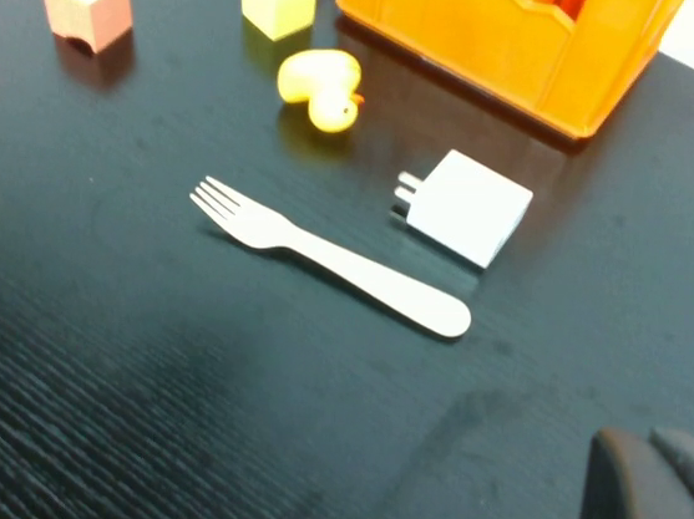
When you look at this picture and think about how far things are from the camera, which would you say is nearer, the surface at column 109, row 364 or the surface at column 310, row 90? Reply in plain English.
The surface at column 109, row 364.
What distance is the surface at column 525, row 350 from the camera at? Reply in plain English.
Somewhere near 39.2 cm.
I need to know which is nearer the camera, the surface at column 513, row 151 or the surface at column 219, row 258. Reply in plain English.
It looks like the surface at column 219, row 258 is nearer.
Please tell me the depth of the surface at column 506, row 15 as seen from the camera. Reply in plain English.
It's 46.0 cm away.
Need depth of the surface at column 587, row 141 from the camera. Reply in plain English.
Around 49.2 cm.
